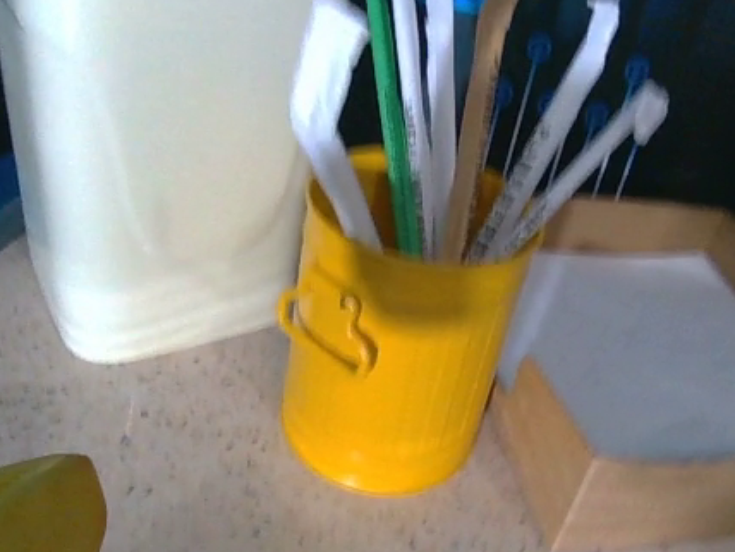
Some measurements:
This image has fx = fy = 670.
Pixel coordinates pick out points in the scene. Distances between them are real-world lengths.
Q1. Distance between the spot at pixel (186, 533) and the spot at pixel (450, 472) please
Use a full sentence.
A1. The straight-line distance between the spot at pixel (186, 533) and the spot at pixel (450, 472) is 0.109 m.

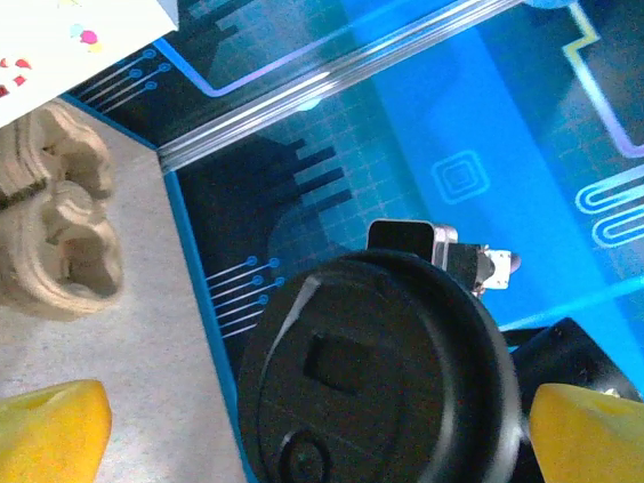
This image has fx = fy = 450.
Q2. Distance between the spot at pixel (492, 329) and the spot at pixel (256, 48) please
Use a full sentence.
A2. The straight-line distance between the spot at pixel (492, 329) and the spot at pixel (256, 48) is 0.679 m.

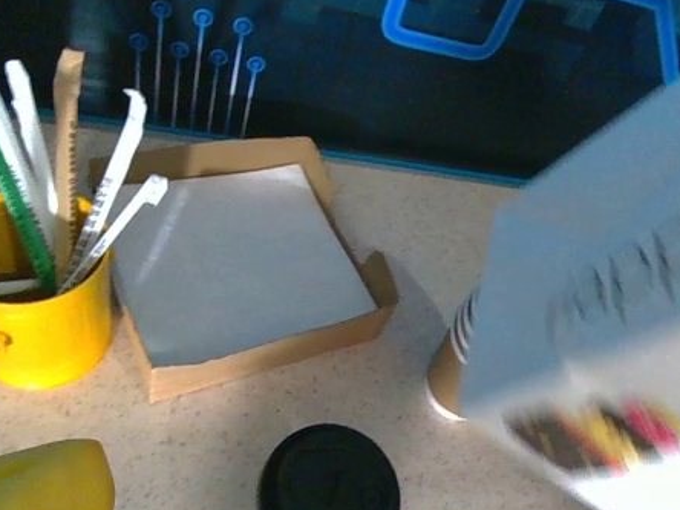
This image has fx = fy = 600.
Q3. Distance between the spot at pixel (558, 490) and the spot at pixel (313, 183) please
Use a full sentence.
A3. The straight-line distance between the spot at pixel (558, 490) and the spot at pixel (313, 183) is 0.373 m.

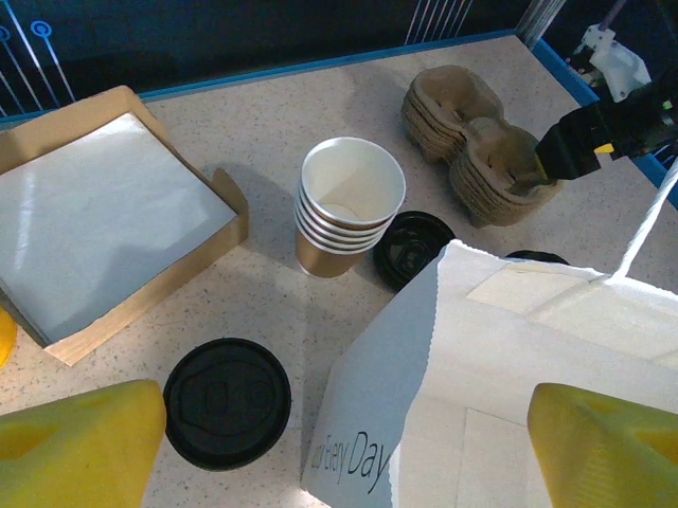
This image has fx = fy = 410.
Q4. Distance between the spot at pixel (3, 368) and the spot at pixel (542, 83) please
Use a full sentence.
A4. The straight-line distance between the spot at pixel (3, 368) and the spot at pixel (542, 83) is 0.825 m.

